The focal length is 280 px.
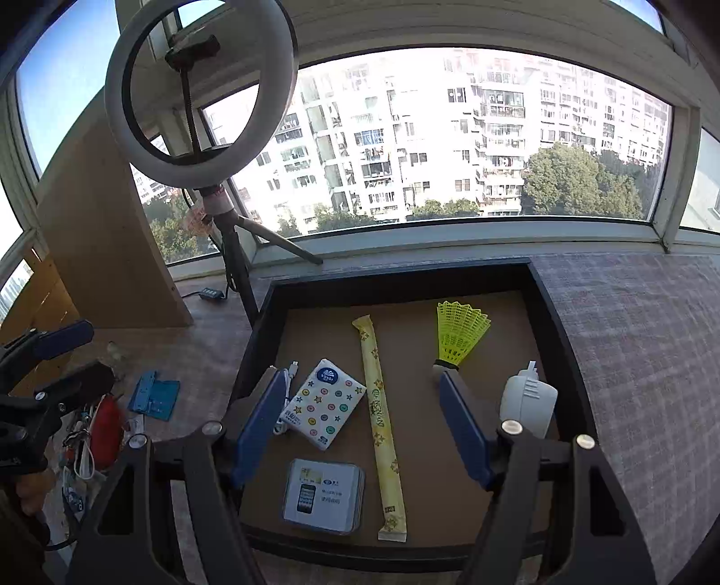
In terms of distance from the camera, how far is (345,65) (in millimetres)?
263

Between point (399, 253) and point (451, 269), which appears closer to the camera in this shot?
point (451, 269)

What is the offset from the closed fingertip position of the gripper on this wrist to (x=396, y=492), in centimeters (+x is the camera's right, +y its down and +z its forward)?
(2.9, 13.2, 6.9)

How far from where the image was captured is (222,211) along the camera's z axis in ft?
0.947

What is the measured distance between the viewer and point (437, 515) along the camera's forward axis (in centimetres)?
18.1

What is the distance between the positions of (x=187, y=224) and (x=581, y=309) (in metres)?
0.527

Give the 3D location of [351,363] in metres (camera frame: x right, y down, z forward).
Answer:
(-0.011, 0.072, 0.311)

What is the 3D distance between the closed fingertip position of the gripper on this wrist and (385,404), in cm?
14.8

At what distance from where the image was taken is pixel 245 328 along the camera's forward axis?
0.387 metres

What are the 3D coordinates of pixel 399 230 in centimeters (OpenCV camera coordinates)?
(6.4, -11.4, 44.5)

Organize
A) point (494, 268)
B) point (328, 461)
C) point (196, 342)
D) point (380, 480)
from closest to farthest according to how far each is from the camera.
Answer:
point (380, 480) → point (328, 461) → point (494, 268) → point (196, 342)

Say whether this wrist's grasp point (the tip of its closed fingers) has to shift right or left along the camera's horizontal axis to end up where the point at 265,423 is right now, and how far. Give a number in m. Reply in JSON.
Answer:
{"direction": "left", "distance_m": 0.035}

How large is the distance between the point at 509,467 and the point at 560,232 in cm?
46.5

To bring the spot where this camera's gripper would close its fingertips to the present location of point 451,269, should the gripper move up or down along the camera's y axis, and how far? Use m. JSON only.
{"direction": "up", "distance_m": 0.073}

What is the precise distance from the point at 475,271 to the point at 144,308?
0.566 meters

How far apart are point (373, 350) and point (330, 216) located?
0.254 metres

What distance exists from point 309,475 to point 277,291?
0.241m

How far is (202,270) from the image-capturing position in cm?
50.8

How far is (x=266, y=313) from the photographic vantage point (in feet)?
1.103

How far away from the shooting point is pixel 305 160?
379 mm

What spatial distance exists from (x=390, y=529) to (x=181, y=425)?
0.290m

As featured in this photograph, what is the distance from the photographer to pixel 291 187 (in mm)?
416

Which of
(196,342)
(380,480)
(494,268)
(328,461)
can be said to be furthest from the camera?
(196,342)

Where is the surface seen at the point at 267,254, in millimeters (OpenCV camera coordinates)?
(-171, -84, 481)

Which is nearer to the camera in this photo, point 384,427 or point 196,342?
point 384,427

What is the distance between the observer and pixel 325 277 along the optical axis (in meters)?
0.357

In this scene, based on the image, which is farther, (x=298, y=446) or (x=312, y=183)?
(x=312, y=183)
